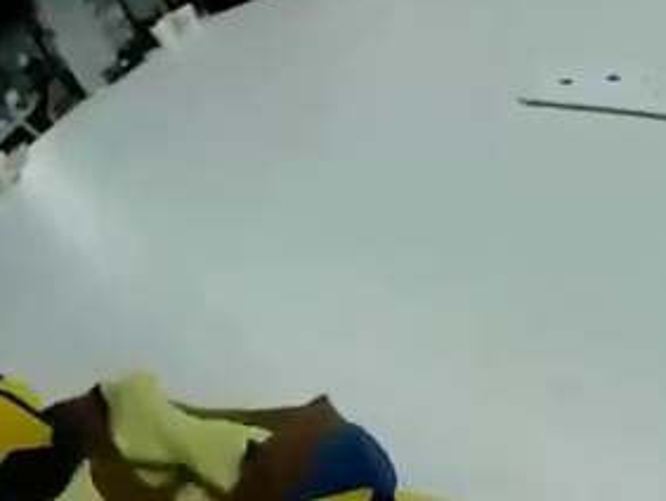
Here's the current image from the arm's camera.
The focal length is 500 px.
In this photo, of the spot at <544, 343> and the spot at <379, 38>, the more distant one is the spot at <379, 38>.
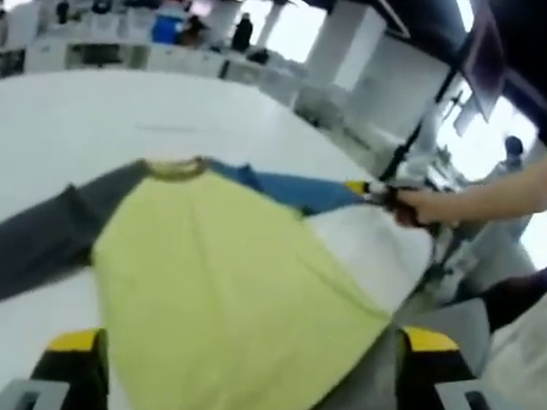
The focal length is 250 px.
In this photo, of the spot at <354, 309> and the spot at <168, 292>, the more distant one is the spot at <354, 309>.
